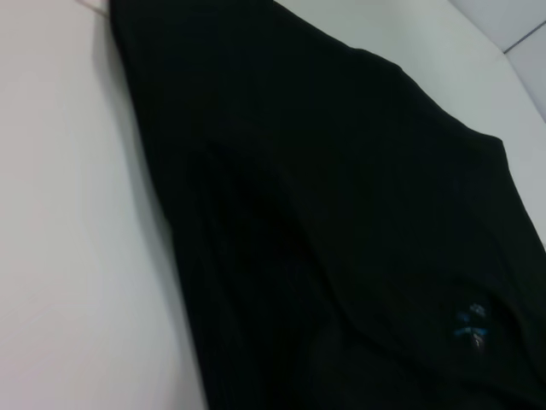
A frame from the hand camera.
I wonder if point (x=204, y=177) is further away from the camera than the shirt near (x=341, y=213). no
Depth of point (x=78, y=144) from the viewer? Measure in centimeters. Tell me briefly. Close to 23 cm.
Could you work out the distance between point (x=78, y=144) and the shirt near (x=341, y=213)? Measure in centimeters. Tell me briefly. About 17 cm apart.
